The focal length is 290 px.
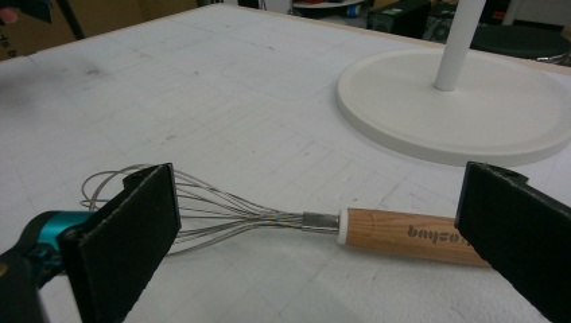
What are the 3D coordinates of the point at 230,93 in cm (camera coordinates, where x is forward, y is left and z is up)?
(33.1, 6.1, 7.6)

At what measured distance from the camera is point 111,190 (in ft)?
0.730

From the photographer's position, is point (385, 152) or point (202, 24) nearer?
point (385, 152)

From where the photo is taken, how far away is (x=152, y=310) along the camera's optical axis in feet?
0.494

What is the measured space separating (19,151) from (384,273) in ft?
1.084

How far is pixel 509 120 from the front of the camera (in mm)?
234

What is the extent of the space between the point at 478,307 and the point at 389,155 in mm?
117

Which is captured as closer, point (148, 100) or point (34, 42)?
point (148, 100)

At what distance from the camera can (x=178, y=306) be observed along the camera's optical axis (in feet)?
0.496

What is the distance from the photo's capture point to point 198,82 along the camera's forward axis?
0.358 m

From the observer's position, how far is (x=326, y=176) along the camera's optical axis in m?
0.216

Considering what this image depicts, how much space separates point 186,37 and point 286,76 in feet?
0.827

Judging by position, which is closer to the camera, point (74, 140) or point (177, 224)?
point (177, 224)

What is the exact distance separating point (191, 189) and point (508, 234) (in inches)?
7.48

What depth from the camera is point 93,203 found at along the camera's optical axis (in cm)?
20.6

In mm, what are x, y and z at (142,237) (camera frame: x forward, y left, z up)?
(69, 34, -18)

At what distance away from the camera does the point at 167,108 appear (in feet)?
1.030
